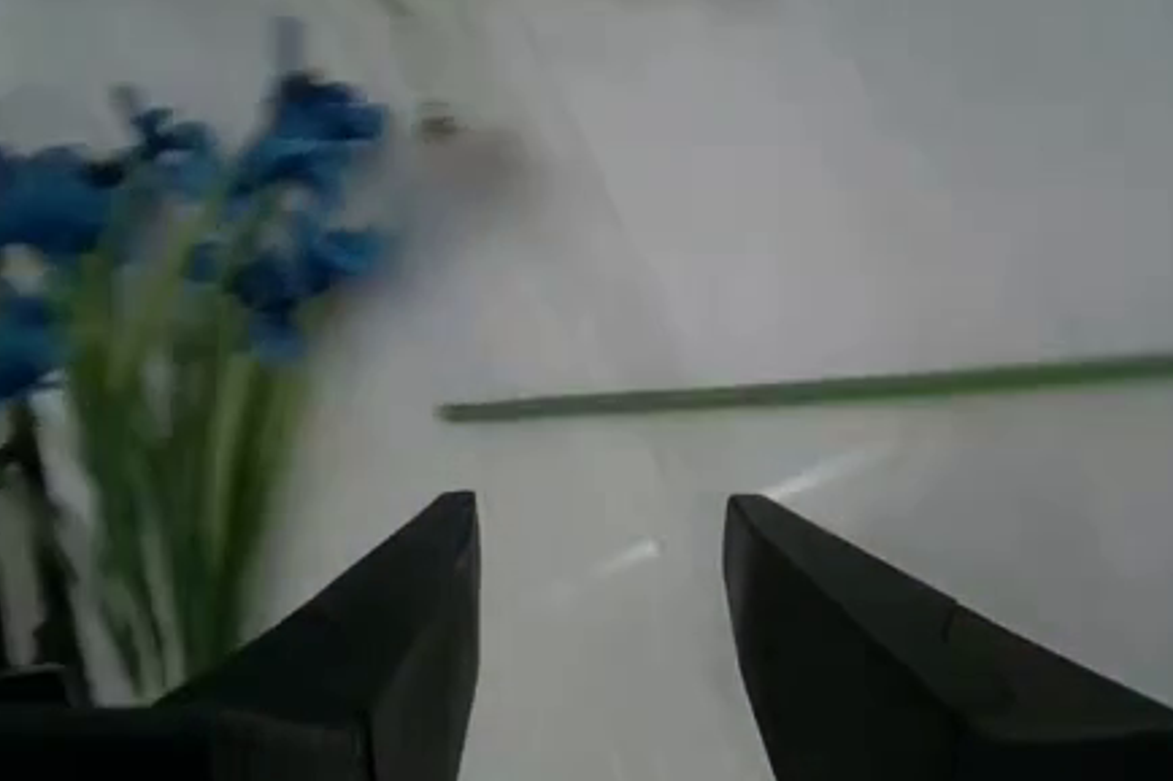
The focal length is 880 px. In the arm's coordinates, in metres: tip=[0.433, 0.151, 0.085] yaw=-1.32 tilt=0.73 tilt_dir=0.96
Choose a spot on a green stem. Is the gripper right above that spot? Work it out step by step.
Green stem: at (898, 385)
Where the gripper would land: (790, 530)
Gap right in the picture ≈ 0.024 m
Gap up in the picture ≈ 0.029 m
Picture right, in the arm's axes = (cos(yaw), sin(yaw)) = (cos(-1.32), sin(-1.32)) = (0.248, -0.969)
Picture up, in the arm's axes = (-sin(yaw), cos(yaw)) = (0.969, 0.248)
Move = gap right × picture right + gap up × picture up = 0.024 × (0.248, -0.969) + 0.029 × (0.969, 0.248) = (0.034, -0.016) m
Goal = tip + move = (0.433, 0.151) + (0.034, -0.016) = (0.467, 0.135) m
Length of the move = √(0.034² + (-0.016)²) = 0.038 m
Lined up (within 0.02 m)? 0.038 ≥ 0.02, so no
